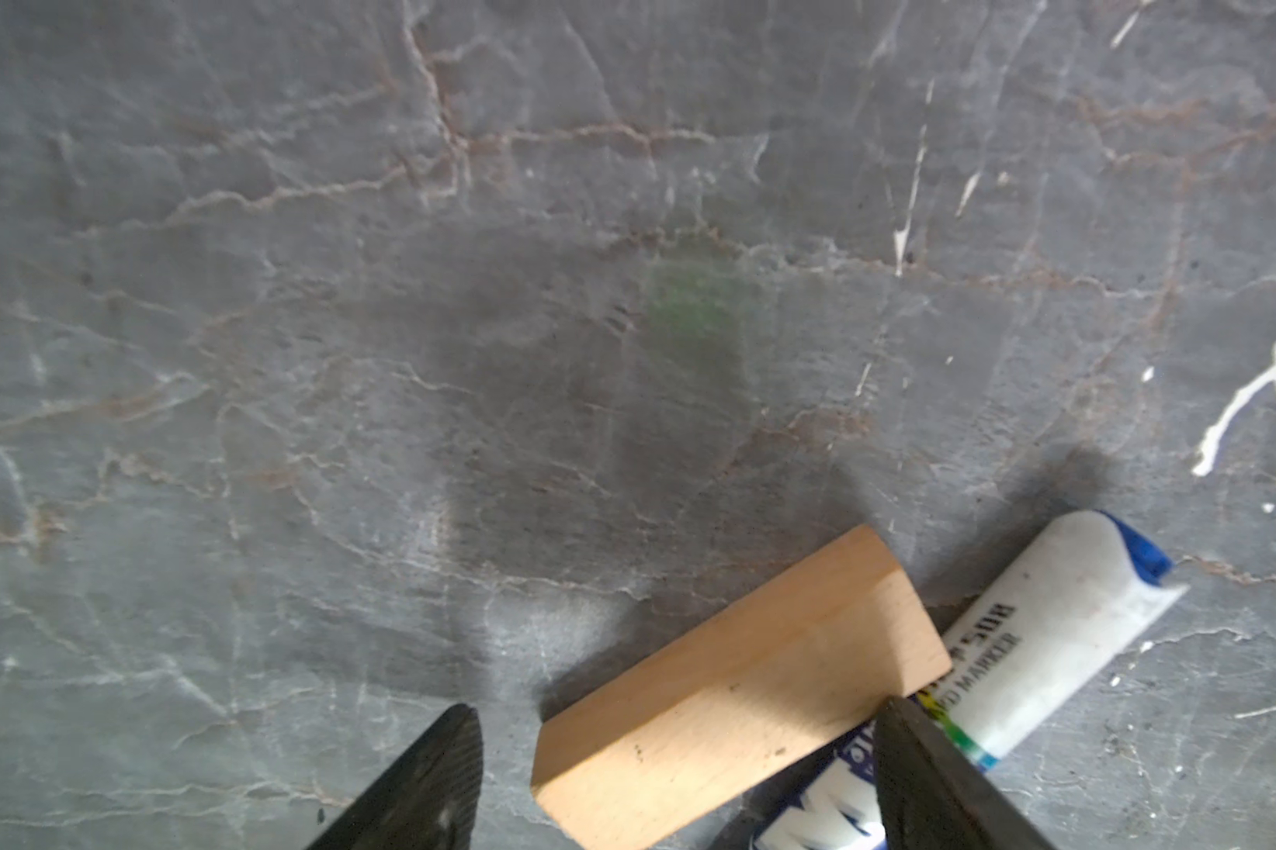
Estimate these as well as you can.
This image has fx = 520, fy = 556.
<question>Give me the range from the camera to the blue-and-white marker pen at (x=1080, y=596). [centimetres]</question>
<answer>8.8 centimetres</answer>
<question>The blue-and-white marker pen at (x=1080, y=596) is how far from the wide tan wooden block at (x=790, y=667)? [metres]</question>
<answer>0.050 metres</answer>
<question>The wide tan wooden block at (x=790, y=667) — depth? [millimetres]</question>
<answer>90 millimetres</answer>
